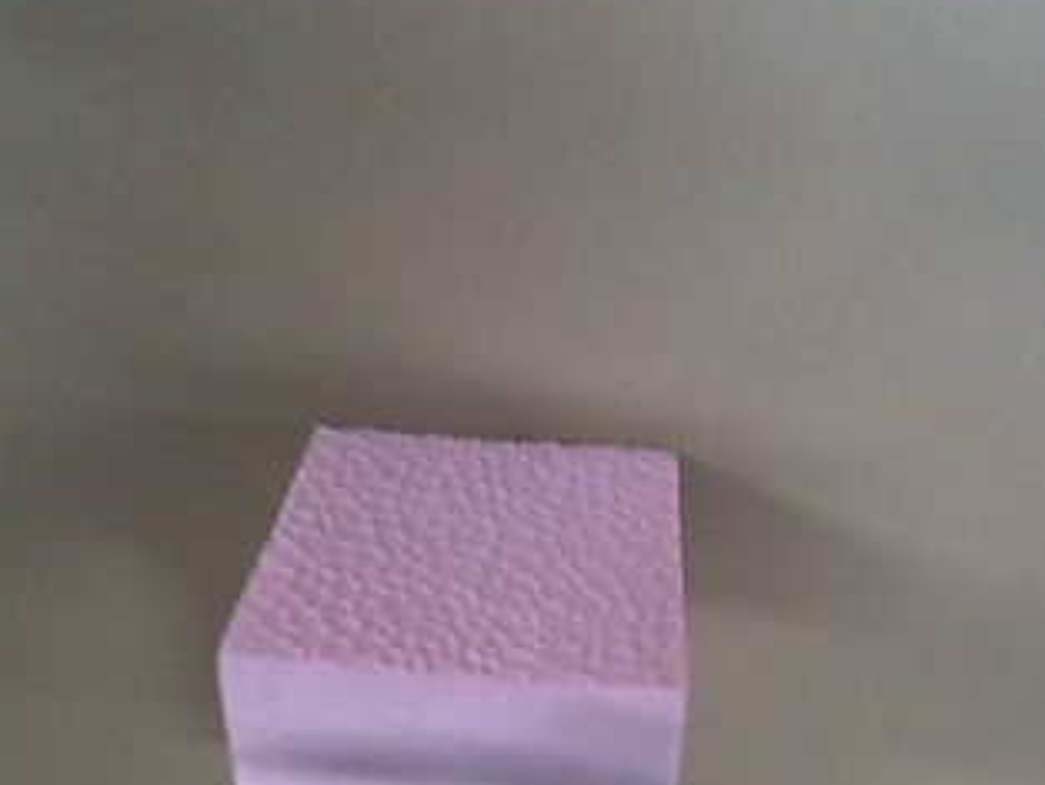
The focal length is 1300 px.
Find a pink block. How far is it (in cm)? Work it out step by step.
Position in the image: (452, 656)
Edges: (224, 702), (681, 734)
Size in the image = sqrt((681 - 224)^2 + (734 - 702)^2) = 458 px
True size: about 5.6 cm
Distance = focal length * true size / size in the image = 1300 * 5.6 / 458 = 15.9 cm
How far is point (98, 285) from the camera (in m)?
0.200
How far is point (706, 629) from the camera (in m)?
0.220
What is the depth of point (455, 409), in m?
0.205
